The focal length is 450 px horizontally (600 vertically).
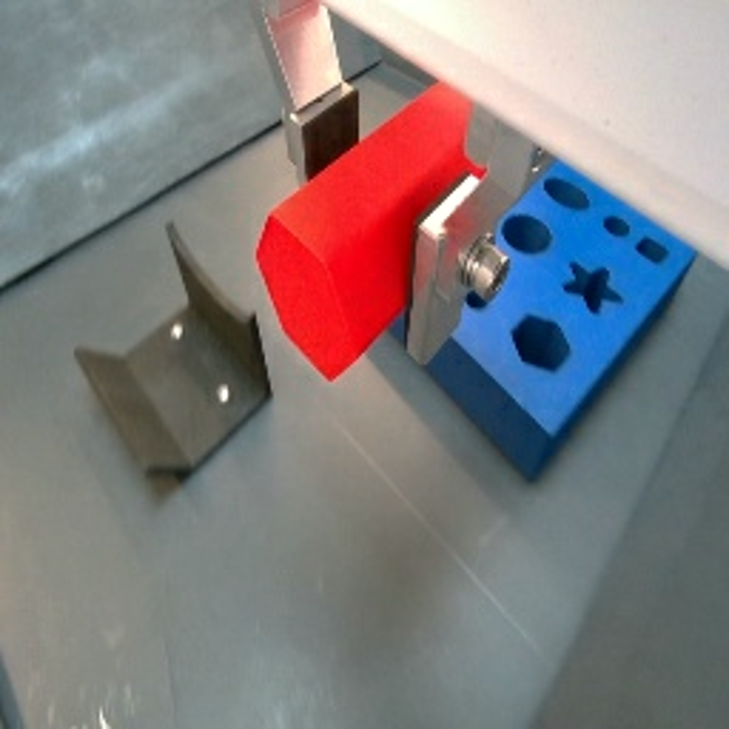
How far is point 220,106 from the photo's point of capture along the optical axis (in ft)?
1.81

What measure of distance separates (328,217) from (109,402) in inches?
11.26

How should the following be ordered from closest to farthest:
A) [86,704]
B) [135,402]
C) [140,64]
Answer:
[86,704], [135,402], [140,64]

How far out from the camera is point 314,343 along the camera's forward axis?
12.3 centimetres

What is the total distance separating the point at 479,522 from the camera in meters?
0.32

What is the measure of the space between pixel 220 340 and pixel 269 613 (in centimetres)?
18.5

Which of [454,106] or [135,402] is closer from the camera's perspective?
[454,106]

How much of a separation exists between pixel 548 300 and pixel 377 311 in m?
0.28

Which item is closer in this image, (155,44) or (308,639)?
(308,639)

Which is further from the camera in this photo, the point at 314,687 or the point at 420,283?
the point at 314,687

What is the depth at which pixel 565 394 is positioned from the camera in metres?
0.31

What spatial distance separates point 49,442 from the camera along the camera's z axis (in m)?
0.36

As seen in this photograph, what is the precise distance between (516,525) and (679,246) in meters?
0.24

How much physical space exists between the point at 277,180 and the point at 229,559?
34.7cm

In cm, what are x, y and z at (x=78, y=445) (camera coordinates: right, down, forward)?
(-22.4, 4.9, 35.5)

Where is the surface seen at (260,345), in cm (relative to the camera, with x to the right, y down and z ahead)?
(-7.2, -1.0, 33.6)

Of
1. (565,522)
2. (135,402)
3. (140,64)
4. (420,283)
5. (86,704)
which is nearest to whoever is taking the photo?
(420,283)

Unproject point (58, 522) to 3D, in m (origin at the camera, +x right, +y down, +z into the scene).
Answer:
(-0.219, 0.087, 0.323)

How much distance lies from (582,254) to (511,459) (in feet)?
0.49

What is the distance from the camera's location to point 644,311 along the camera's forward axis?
343mm

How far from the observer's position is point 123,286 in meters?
0.45

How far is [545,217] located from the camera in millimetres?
402

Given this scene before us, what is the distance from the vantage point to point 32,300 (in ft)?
1.44
